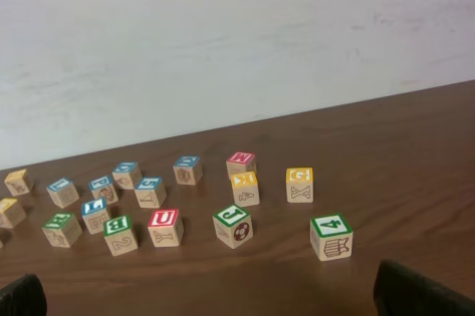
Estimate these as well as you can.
Q1. How far should the jaws open to grab the cube @ (x=331, y=234)? Tell me briefly.
A1. 3.5cm, roughly.

